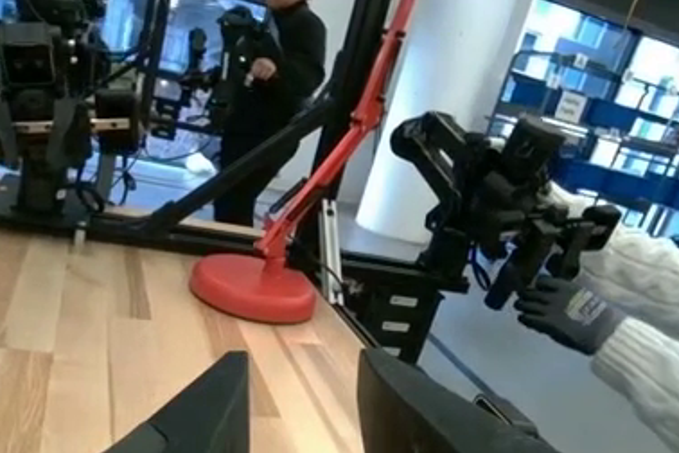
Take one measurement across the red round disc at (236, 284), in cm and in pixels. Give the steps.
Real size ≈ 14.1 cm
Endpoints: (193, 273), (315, 304)
Size in pixels = √((315 − 193)² + (304 − 273)²) = 126 px
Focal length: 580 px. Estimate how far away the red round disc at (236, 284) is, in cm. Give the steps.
Distance = focal length × real size ÷ size in pixels = 580 × 14.1 ÷ 126 = 64.9 cm
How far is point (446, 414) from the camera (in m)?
0.08
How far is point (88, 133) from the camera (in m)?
0.56
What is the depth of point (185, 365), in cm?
50.5
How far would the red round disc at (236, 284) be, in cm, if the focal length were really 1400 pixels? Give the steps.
Distance = focal length × real size ÷ size in pixels = 1400 × 14.1 ÷ 126 = 156.7 cm
